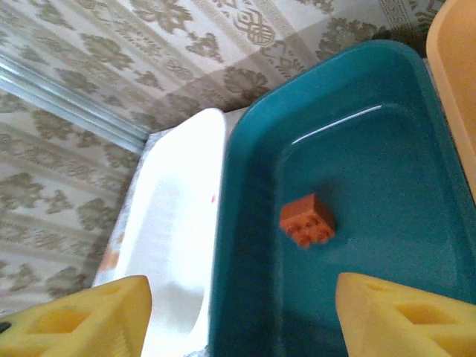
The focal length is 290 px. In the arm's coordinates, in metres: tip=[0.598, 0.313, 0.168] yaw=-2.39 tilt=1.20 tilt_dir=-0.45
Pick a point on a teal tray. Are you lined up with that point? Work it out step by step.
Teal tray: pixel (357, 103)
Spot straight below the gripper: (398, 330)
Offset right in the image ≈ 0.028 m, ignoring height (the point only appears left of the landing spot because of the viewpoint)
Offset up in the image ≈ 0.169 m
Image right, in the arm's axes = (cos(yaw), sin(yaw)) = (cos(-2.39), sin(-2.39)) = (-0.731, -0.683)
Image up, in the arm's axes = (-sin(yaw), cos(yaw)) = (0.683, -0.731)
Move = offset right × image right + offset up × image up = 0.028 × (-0.731, -0.683) + 0.169 × (0.683, -0.731) = (0.095, -0.143) m
Goal = tip + move = (0.598, 0.313) + (0.095, -0.143) = (0.693, 0.170) m
Distance to move = √(0.095² + (-0.143)²) = 0.172 m
Lined up (within 0.02 m)? 0.172 ≥ 0.02, so no
